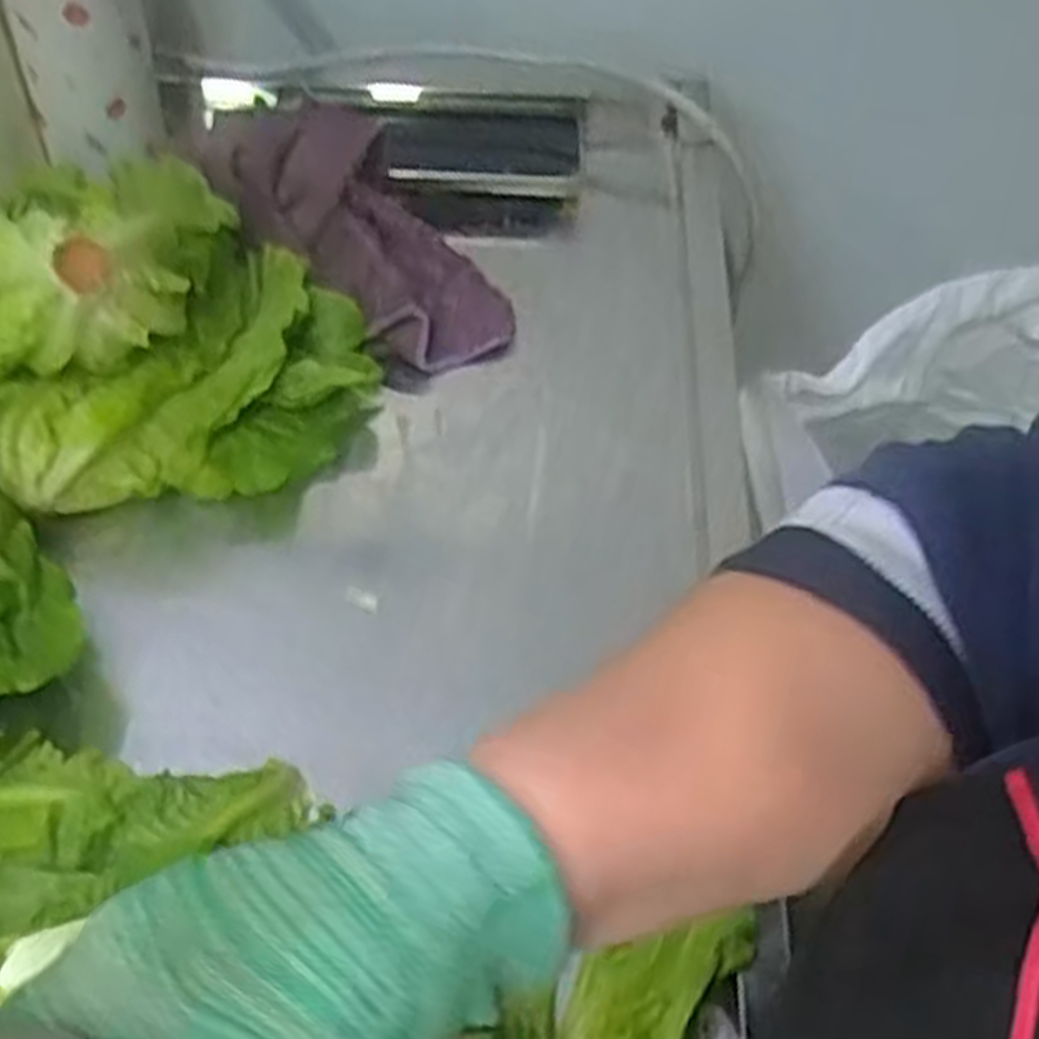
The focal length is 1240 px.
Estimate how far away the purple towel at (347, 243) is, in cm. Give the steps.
Edges: (258, 109), (464, 366)
True size ~ 16.5 cm
Size in pixels = sqrt((464 - 258)**2 + (366 - 109)**2) = 329 px
Depth = focal length * true size / size in pixels = 1240 * 16.5 / 329 = 62.2 cm
